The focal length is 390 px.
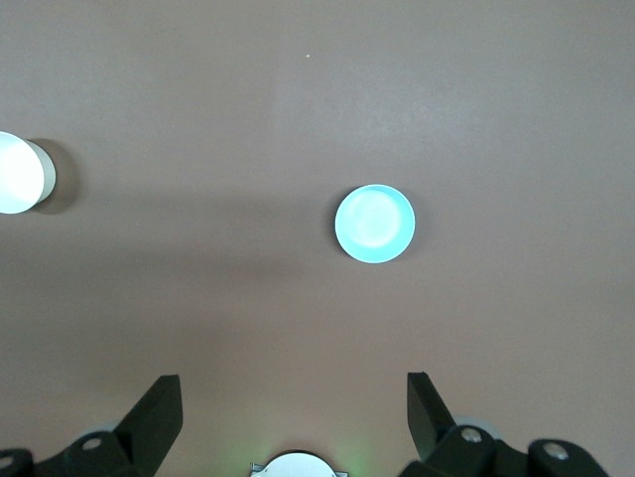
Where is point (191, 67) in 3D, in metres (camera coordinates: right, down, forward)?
(-0.192, -0.259, 0.571)

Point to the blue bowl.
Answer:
(374, 224)

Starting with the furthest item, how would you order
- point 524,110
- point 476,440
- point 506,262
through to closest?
1. point 506,262
2. point 524,110
3. point 476,440

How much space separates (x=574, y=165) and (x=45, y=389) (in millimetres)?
986

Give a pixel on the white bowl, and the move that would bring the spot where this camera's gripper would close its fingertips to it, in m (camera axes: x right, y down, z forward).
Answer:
(20, 171), offset (-0.431, -0.161, 0.397)

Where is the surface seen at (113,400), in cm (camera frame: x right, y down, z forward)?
(-38.0, 29.6, 70.1)

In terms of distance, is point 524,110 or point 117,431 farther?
point 524,110

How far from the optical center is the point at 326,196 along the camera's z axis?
0.61 metres

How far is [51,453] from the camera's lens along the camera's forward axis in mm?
729

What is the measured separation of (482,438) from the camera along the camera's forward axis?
0.333 ft

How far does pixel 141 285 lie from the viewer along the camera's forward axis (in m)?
0.65

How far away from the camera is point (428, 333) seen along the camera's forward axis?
657 millimetres

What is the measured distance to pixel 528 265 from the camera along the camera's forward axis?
2.053 ft

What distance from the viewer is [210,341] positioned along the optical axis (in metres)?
0.67

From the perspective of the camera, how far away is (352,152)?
1.948 feet

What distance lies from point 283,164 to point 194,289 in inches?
10.20

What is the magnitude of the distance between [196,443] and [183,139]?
55.4cm

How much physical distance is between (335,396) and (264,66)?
563 mm

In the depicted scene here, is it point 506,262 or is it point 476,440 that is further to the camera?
point 506,262
